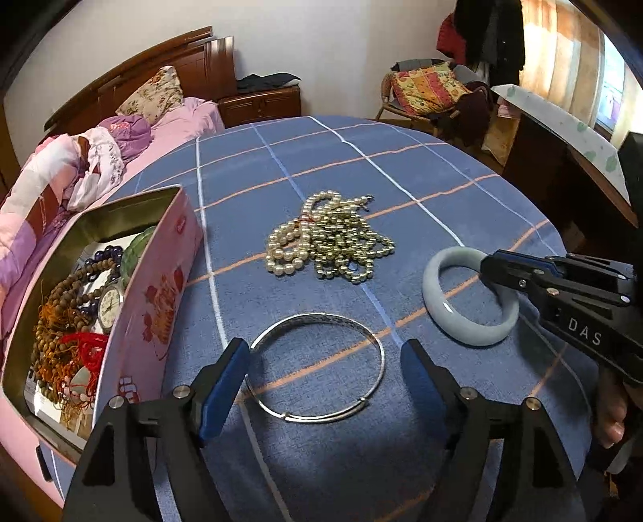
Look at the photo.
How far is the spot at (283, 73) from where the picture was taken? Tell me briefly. Somewhere near 1313 mm.
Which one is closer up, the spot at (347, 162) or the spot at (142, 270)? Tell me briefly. the spot at (142, 270)
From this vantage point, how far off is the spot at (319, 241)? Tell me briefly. Roughly 166 mm from the viewpoint.
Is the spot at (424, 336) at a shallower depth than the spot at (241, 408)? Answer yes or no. no
